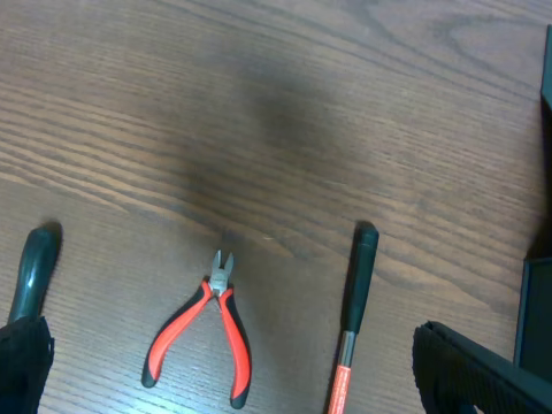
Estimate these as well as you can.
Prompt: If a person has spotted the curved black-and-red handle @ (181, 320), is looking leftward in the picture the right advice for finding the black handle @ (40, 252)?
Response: yes

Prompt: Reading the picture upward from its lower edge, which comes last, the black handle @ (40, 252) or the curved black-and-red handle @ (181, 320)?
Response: the black handle

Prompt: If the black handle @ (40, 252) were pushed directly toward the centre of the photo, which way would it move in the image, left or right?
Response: right

